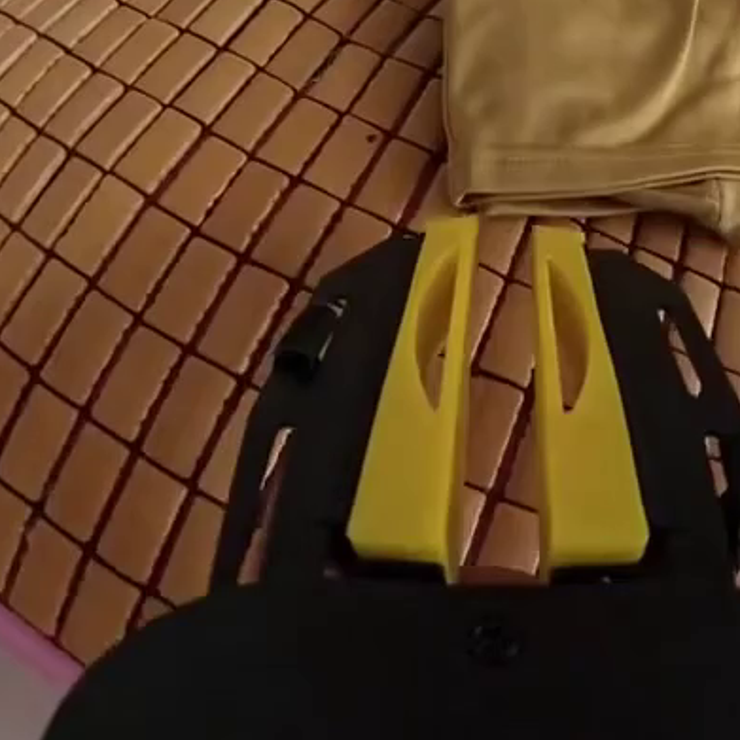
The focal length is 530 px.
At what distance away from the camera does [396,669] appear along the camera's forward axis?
0.179 feet

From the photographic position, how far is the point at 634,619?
5.1cm

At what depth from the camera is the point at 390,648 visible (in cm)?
5.6

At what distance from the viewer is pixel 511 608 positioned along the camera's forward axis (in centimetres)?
5.6

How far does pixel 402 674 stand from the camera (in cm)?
5.4

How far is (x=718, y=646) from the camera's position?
0.153ft

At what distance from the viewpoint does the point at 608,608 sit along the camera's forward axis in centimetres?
5.3

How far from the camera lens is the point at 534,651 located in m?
0.052

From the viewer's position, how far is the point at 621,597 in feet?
0.176
